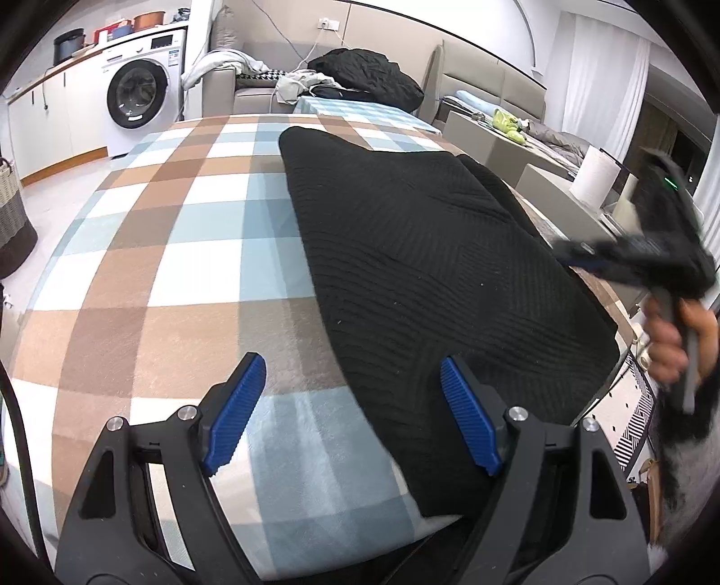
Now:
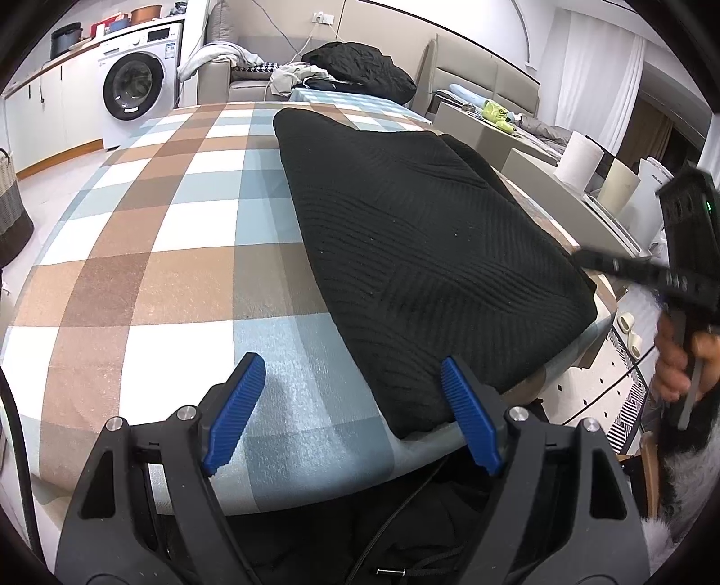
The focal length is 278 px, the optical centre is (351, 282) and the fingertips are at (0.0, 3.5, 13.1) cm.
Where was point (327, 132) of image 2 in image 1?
[337, 156]
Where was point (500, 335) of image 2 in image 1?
[531, 403]
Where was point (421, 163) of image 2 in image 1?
[440, 191]
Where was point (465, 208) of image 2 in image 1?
[492, 249]
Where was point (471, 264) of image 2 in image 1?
[498, 323]
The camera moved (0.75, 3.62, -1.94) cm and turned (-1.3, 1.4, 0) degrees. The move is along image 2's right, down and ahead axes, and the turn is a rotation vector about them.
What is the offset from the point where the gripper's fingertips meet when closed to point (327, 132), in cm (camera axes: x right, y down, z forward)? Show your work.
Match in image 1: (337, 156)
Lens distortion: too large to triangulate
Estimated depth ≈ 28.6 cm
Right of the camera ≈ -2.8 cm
Down from the camera ≈ -17.3 cm
From the fingertips = (right, down, depth) - fingertips = (-2.8, -17.3, 28.6) - (0.0, 3.5, 13.1) = (-2.8, -20.8, 15.5) cm
Between the fingers? no
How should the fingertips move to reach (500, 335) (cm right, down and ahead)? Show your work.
Match in image 1: (531, 403)
Lens distortion: too large to triangulate
Estimated depth ≈ 15.3 cm
Right of the camera ≈ 9.3 cm
Down from the camera ≈ 3.3 cm
From the fingertips = (right, down, depth) - fingertips = (9.3, 3.3, 15.3) - (0.0, 3.5, 13.1) = (9.3, -0.2, 2.2) cm
Between the fingers? no
